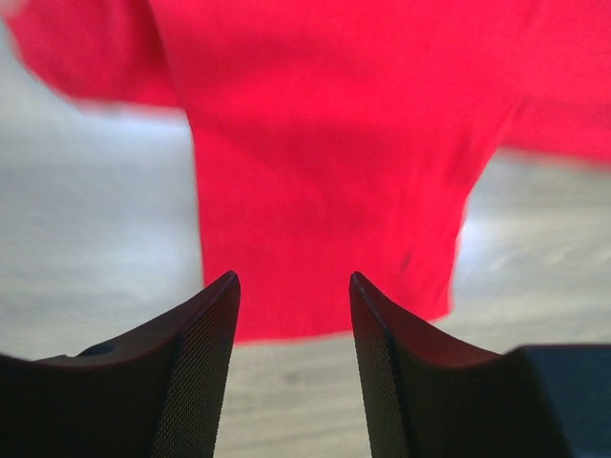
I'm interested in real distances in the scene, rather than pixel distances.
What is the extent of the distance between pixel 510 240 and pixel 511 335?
76 mm

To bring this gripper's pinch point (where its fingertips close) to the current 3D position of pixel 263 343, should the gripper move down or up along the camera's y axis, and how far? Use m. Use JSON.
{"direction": "down", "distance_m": 0.052}

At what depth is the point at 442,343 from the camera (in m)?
0.08

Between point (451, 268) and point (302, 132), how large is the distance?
13.4 centimetres

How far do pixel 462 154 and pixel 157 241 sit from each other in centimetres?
19.0

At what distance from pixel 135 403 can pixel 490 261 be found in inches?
9.75

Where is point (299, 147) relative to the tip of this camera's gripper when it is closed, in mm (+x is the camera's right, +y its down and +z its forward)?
(1, -67, 62)

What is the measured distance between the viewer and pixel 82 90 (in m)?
0.19

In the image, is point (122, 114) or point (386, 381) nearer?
point (386, 381)

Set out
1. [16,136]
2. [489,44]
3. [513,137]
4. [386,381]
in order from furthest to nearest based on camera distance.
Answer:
[513,137]
[489,44]
[16,136]
[386,381]

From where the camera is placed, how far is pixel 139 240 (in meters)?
0.21

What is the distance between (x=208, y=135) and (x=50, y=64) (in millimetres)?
80

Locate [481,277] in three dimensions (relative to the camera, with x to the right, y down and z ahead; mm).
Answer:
(120, 30, 258)

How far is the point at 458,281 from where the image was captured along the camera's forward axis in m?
0.26

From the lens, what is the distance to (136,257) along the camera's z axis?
214mm

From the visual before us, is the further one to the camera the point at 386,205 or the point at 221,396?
the point at 386,205

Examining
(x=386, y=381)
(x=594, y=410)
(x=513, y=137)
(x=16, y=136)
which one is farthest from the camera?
(x=513, y=137)

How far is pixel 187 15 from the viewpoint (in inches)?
7.18

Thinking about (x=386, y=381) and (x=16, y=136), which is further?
(x=16, y=136)

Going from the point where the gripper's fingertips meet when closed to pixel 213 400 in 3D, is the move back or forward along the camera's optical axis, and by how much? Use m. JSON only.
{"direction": "back", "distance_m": 0.039}

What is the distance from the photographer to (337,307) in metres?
0.24

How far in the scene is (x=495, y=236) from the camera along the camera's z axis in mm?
251

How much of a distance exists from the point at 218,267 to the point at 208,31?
12.8 cm

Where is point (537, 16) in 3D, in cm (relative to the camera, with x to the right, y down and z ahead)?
(13.0, -12.3, 21.0)

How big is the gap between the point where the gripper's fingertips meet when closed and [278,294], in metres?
0.09

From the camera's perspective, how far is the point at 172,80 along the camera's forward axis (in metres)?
0.19

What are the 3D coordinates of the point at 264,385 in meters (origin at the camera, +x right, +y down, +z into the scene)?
(-0.029, 0.102, 0.252)
